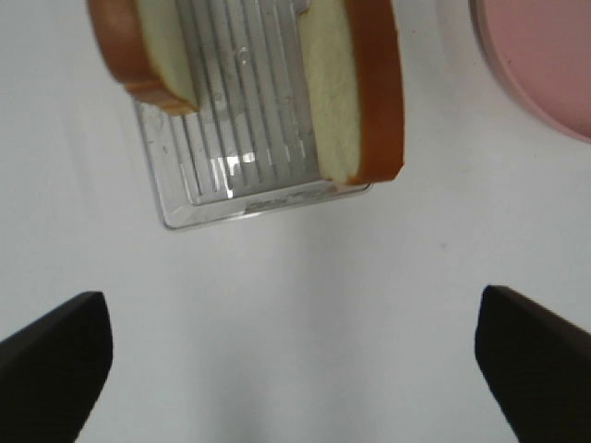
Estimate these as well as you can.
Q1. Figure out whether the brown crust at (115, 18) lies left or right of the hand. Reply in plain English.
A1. To center on the brown crust at (115, 18), the arm must translate left.

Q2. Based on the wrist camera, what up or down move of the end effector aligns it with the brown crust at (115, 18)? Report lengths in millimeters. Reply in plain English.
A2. In the wrist view, the vertical jog that puts the tool tip in line with the brown crust at (115, 18) is 76 mm up.

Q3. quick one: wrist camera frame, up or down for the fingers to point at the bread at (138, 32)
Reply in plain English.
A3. In the wrist camera image, pointing straight at the bread at (138, 32) requires the gripper to move up.

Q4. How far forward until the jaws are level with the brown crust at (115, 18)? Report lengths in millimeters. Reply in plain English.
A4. Along the gripper's pointing direction, the brown crust at (115, 18) lies ahead of the fingertips by 100 mm.

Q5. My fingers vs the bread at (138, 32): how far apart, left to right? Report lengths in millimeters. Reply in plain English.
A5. The side offset from the fingertips to the bread at (138, 32) works out to 64 mm left.

